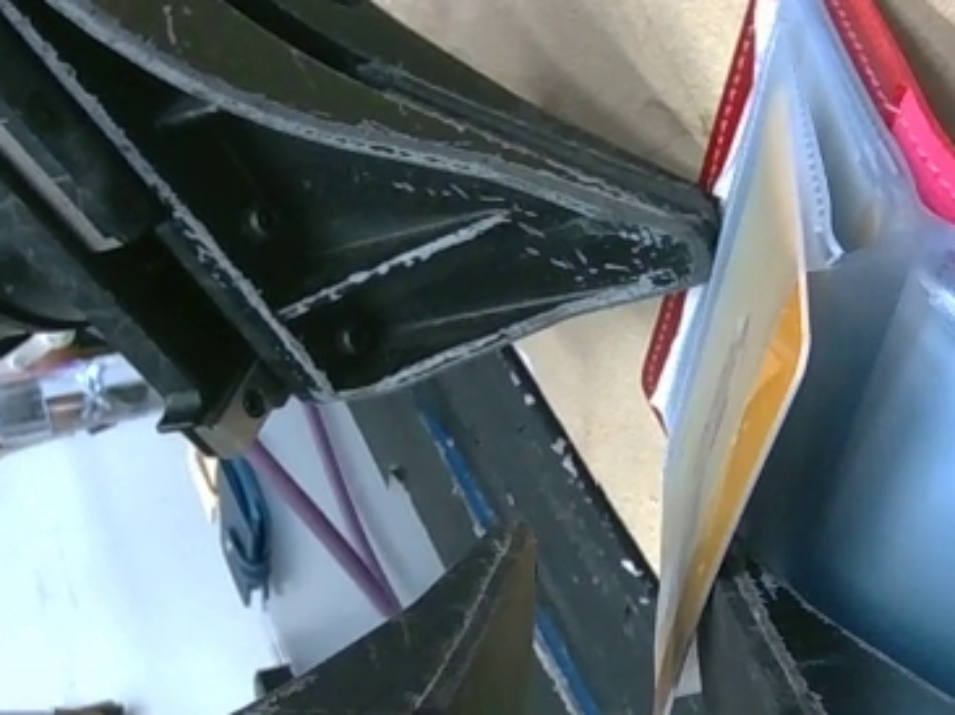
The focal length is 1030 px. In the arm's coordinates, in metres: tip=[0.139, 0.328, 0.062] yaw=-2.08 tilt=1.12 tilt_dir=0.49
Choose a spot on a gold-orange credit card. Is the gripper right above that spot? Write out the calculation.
Gold-orange credit card: at (744, 366)
Spot straight below the gripper: (862, 477)
Offset right in the picture ≈ 0.009 m, ignoring height (the point only appears left of the landing spot because of the viewpoint)
Offset up in the picture ≈ 0.028 m
Picture right, in the arm's axes = (cos(yaw), sin(yaw)) = (cos(-2.08), sin(-2.08)) = (-0.487, -0.873)
Picture up, in the arm's axes = (-sin(yaw), cos(yaw)) = (0.873, -0.487)
Move = offset right × picture right + offset up × picture up = 0.009 × (-0.487, -0.873) + 0.028 × (0.873, -0.487) = (0.020, -0.021) m
Target = tip + move = (0.139, 0.328) + (0.020, -0.021) = (0.159, 0.307) m
Length of the move = √(0.020² + (-0.021)²) = 0.029 m
Lined up (within 0.02 m)? 0.029 ≥ 0.02, so no
